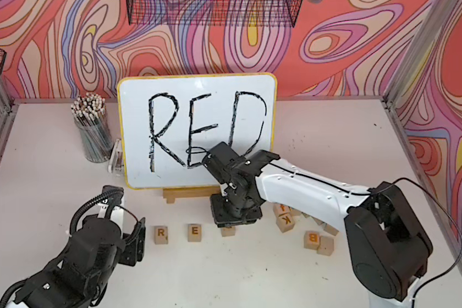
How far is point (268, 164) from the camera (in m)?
0.676
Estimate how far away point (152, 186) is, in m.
0.963
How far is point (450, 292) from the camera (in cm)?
86.7
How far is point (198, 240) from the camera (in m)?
0.935
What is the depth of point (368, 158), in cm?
109.9
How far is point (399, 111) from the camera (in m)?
1.241
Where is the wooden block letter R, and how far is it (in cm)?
(161, 235), 91.8 cm
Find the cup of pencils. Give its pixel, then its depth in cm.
(89, 112), 94.7 cm
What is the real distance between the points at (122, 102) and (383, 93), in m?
0.851
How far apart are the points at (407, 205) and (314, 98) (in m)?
0.767
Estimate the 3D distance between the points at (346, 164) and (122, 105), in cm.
61.8
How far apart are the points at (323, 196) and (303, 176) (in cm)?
5.2
